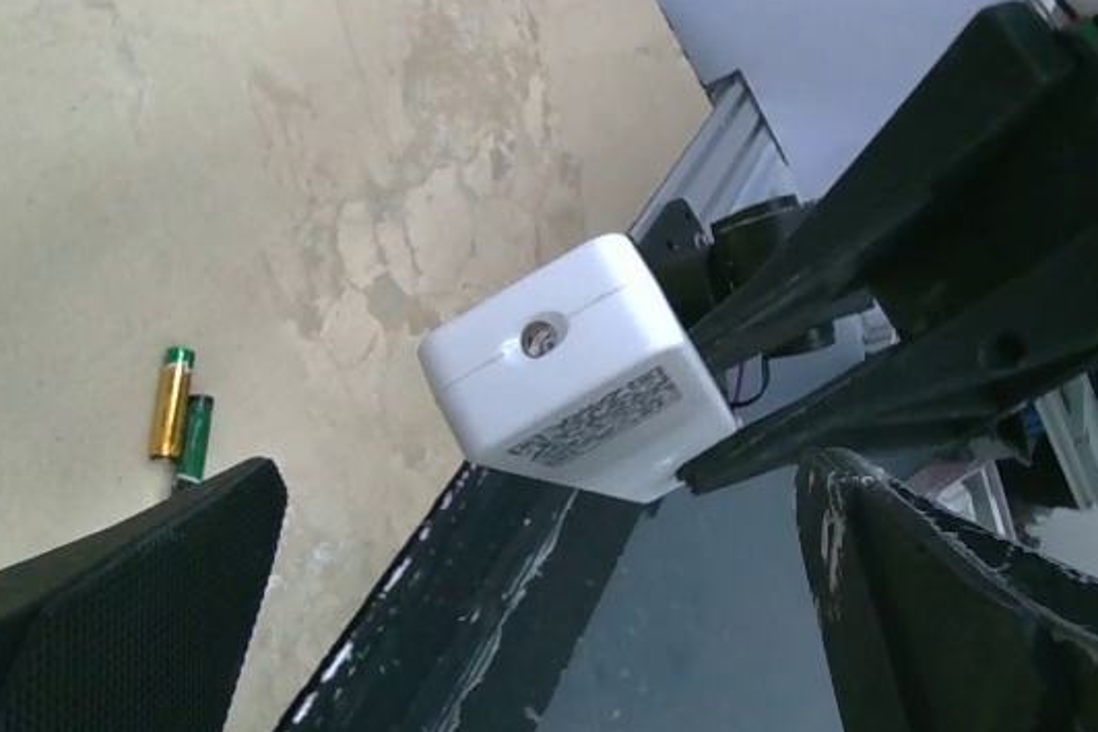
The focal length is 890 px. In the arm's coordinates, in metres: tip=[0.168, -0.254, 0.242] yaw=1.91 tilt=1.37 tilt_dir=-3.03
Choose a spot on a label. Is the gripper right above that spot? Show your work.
Label: at (611, 413)
Going straight down, the gripper lands at: (45, 584)
Gap right in the image ≈ -0.004 m
Gap up in the image ≈ 0.004 m
Image right, in the arm's axes = (cos(yaw), sin(yaw)) = (cos(1.91), sin(1.91)) = (-0.333, 0.943)
Image up, in the arm's axes = (-sin(yaw), cos(yaw)) = (-0.943, -0.333)
Move = gap right × image right + gap up × image up = -0.004 × (-0.333, 0.943) + 0.004 × (-0.943, -0.333) = (-0.002, -0.005) m
Goal = tip + move = (0.168, -0.254) + (-0.002, -0.005) = (0.166, -0.259) m
Distance to move = √((-0.002)² + (-0.005)²) = 0.005 m
Lined up (within 0.02 m)? 0.005 < 0.02, so yes
